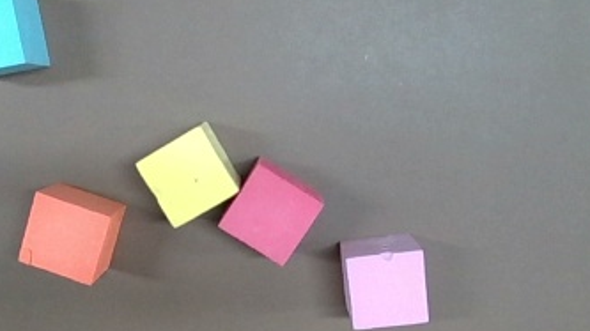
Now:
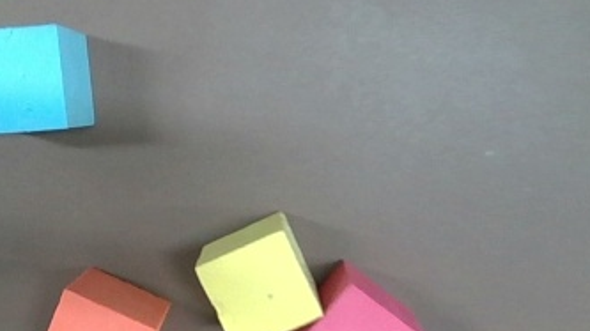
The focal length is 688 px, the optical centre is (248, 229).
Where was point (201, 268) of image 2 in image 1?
[140, 163]
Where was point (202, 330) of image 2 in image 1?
[154, 225]
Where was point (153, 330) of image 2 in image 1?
[111, 221]
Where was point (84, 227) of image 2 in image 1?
[50, 151]
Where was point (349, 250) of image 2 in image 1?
[264, 147]
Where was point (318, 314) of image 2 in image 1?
[235, 190]
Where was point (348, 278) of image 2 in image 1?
[257, 162]
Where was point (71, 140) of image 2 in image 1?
[32, 81]
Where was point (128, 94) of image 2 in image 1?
[74, 39]
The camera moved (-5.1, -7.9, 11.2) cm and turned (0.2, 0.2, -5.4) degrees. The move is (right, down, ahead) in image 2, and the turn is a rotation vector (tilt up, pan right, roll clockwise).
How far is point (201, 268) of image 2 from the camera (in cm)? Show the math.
Same point in image 1: (140, 163)
Lens distortion: small
Corrected for the turn = (140, 163) rotated by (-0.2, -0.2, 5.4) degrees = (144, 155)
Disparity in y = 155 - 268 = -113 px
Pixels from centre = 155 - 229 = -74 px
Depth = (focal length * move down - pixels from centre * move ahead) / disparity = (688 * (-7.9) - (-74) * 11.2) / (-113) = (-5435.2 - (-828.8)) / (-113) = -4606.4 / (-113) = 40.8 cm
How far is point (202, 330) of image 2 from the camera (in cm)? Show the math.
Same point in image 1: (154, 225)
Lens distortion: small
Corrected for the turn = (154, 225) rotated by (-0.2, -0.2, 5.4) degrees = (152, 218)
Disparity in y = 218 - 330 = -112 px
Pixels from centre = 218 - 229 = -11 px
Depth = (focal length * move down - pixels from centre * move ahead) / disparity = (688 * (-7.9) - (-11) * 11.2) / (-112) = (-5435.2 - (-123.2)) / (-112) = -5312 / (-112) = 47.4 cm
